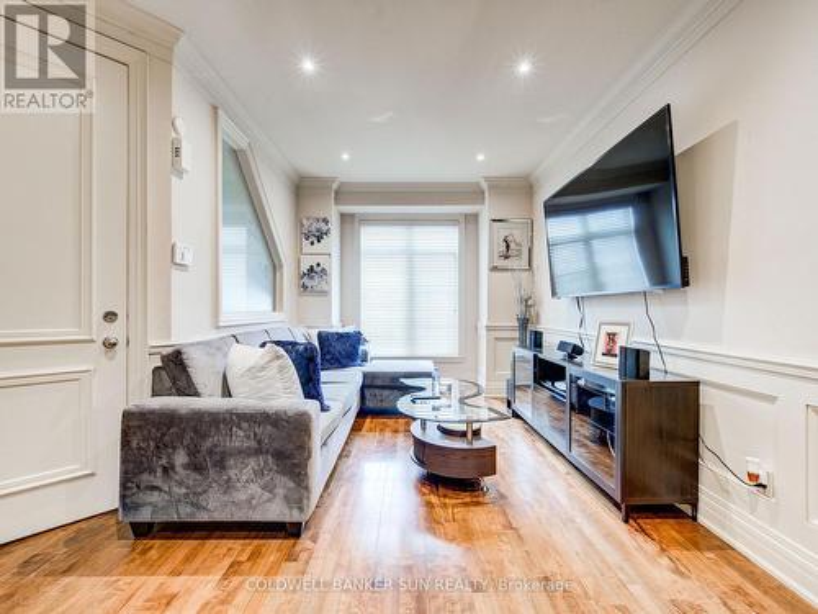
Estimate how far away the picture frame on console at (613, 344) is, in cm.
260.4
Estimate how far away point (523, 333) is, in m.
4.387
